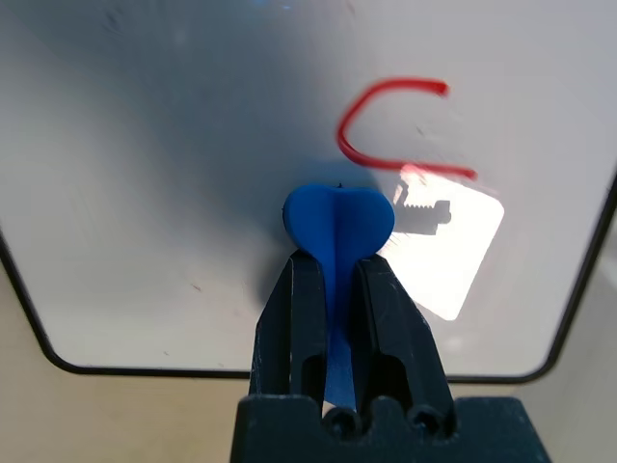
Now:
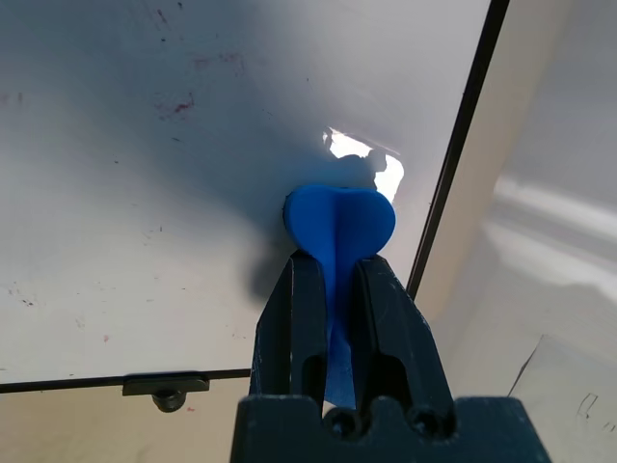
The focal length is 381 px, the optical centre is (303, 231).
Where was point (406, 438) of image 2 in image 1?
on the gripper
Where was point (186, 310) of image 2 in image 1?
hidden
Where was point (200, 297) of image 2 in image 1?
hidden
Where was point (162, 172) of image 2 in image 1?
[323, 144]
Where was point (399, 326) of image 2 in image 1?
on the gripper
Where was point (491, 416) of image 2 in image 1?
on the gripper
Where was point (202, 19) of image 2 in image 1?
out of view
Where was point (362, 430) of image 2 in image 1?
on the gripper
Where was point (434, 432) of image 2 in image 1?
on the gripper
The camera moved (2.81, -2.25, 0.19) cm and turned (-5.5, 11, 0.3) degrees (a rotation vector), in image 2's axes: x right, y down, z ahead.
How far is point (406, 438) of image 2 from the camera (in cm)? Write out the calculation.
Match in image 1: it moves with the camera, so can't triangulate
Depth ≈ 5.9 cm
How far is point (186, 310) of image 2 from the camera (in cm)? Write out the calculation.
Match in image 1: hidden, so can't triangulate
Depth ≈ 15.7 cm
